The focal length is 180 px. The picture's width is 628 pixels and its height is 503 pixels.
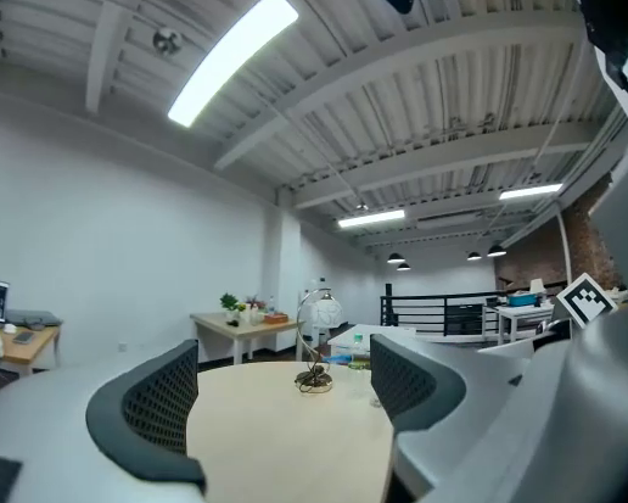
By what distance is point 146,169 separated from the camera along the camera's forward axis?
144.6 centimetres

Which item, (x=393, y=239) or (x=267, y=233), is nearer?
(x=267, y=233)

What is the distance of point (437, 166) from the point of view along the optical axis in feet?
7.295

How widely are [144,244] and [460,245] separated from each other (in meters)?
7.396

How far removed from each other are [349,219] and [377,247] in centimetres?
323.6

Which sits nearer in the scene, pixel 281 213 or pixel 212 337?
pixel 212 337

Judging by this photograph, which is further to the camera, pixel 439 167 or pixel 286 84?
pixel 439 167

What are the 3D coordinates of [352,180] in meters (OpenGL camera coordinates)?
(0.641, 1.149, -2.892)

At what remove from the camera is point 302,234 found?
13.456ft

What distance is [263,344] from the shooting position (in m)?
2.881

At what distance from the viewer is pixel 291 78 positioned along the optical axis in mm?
1354

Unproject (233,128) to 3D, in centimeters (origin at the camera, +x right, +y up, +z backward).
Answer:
(-97.2, 154.5, -188.7)

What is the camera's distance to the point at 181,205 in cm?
185.2

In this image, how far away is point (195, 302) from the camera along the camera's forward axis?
77.87 inches

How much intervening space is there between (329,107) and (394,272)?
18.408 ft

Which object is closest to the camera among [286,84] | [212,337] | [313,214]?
[286,84]

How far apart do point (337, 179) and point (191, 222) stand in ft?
7.794

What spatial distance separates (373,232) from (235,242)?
483.3 centimetres

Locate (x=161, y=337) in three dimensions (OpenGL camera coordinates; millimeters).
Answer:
(-1703, -1008, -1557)

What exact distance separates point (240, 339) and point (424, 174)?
3.106 m

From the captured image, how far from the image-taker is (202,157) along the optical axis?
1.996 m

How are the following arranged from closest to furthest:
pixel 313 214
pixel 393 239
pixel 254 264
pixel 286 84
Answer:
pixel 286 84 → pixel 254 264 → pixel 313 214 → pixel 393 239

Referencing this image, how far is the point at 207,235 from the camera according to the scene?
2.167 m
